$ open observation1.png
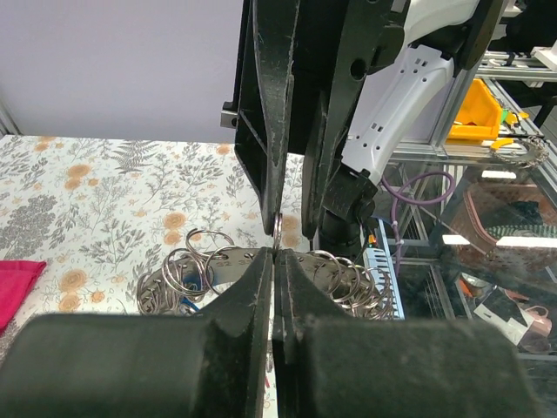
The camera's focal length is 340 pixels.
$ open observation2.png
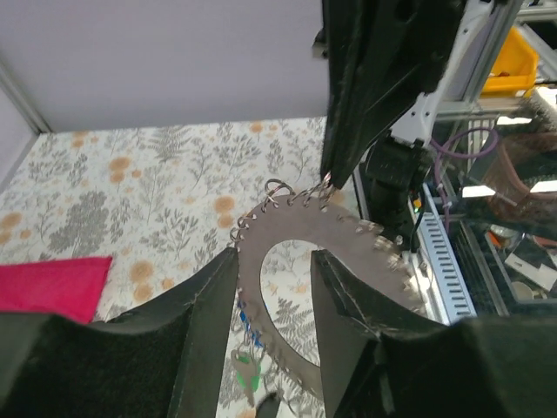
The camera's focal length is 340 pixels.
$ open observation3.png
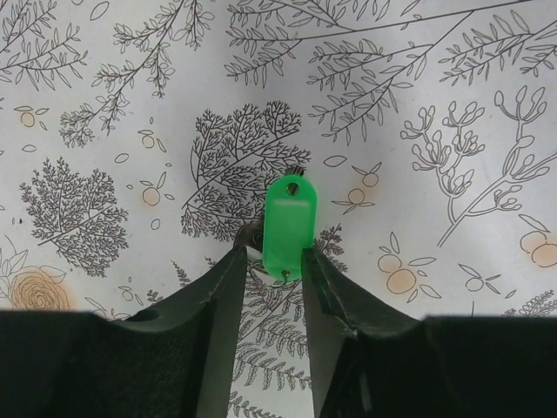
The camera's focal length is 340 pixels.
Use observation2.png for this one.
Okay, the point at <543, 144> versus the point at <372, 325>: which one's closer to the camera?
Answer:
the point at <372, 325>
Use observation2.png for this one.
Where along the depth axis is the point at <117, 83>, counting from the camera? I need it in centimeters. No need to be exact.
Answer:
75 cm
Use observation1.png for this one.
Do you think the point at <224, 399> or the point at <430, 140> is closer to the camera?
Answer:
the point at <224, 399>
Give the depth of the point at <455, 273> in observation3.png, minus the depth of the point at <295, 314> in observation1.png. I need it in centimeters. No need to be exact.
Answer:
7 cm
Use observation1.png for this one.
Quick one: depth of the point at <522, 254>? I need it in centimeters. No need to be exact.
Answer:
58 cm
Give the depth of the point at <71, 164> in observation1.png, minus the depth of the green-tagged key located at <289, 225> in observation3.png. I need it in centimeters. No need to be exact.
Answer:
57 cm
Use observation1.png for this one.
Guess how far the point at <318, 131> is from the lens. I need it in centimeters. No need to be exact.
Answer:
16 cm
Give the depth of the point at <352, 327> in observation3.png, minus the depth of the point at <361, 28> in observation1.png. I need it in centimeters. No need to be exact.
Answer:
-8 cm
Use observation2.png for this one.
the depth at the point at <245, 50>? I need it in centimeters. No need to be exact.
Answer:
70 cm
